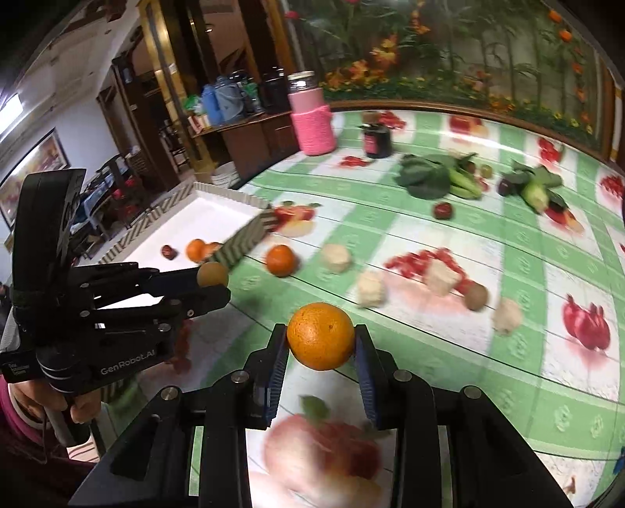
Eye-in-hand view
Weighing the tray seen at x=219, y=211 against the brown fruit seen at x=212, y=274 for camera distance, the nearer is the brown fruit.
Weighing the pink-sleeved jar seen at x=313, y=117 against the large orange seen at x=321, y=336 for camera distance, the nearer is the large orange.
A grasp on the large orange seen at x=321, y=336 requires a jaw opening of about 3.1 cm.
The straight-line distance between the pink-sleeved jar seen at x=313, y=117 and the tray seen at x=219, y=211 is 25.7 cm.
